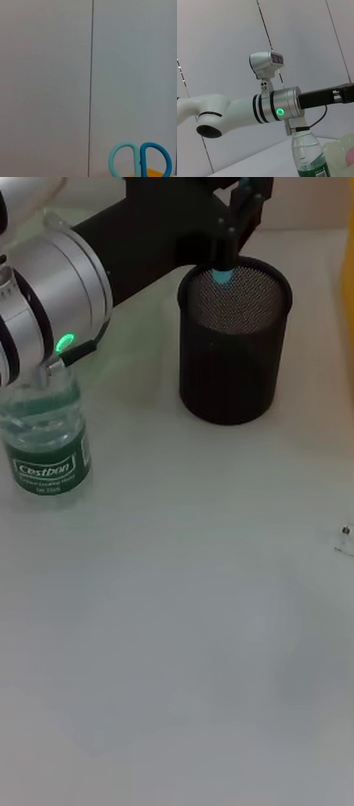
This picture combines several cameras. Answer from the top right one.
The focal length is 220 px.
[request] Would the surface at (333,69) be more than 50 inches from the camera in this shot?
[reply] Nope.
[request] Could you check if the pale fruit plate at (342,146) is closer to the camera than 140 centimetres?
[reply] Yep.
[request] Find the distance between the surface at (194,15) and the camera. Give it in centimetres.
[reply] Around 93.4 centimetres.
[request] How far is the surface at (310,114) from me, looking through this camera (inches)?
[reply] 36.7 inches or so.
